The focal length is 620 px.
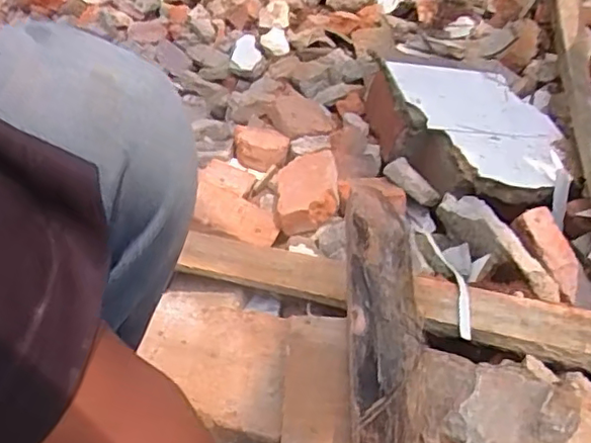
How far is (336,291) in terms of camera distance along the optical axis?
0.700 metres

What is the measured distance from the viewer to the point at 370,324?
0.542 meters

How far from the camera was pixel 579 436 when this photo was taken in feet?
1.798

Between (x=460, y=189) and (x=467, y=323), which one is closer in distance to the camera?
(x=467, y=323)

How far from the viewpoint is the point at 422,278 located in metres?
0.707

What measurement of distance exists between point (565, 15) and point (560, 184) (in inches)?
17.85

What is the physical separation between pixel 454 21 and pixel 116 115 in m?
1.169

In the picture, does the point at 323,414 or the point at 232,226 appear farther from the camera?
the point at 232,226

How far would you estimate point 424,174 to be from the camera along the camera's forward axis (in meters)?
0.927

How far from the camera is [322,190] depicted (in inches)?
33.27

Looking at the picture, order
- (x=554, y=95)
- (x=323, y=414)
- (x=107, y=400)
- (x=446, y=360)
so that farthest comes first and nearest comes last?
1. (x=554, y=95)
2. (x=446, y=360)
3. (x=323, y=414)
4. (x=107, y=400)

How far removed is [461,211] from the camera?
83.5cm

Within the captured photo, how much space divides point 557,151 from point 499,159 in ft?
0.337

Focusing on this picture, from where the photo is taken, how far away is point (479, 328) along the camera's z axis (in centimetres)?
65.7

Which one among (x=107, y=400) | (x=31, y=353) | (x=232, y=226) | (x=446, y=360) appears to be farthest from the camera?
(x=232, y=226)

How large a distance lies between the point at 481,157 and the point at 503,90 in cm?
23.2

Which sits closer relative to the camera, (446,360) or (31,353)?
(31,353)

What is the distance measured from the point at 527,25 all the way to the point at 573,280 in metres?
0.761

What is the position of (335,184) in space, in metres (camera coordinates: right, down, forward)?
(0.056, -0.051, 0.865)

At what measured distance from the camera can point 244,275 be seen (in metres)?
0.728

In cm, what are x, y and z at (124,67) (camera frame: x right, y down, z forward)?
(-7.1, -6.4, 25.7)

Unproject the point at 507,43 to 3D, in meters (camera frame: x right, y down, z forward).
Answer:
(0.426, -0.357, 1.249)

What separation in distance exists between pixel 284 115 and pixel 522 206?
16.32 inches
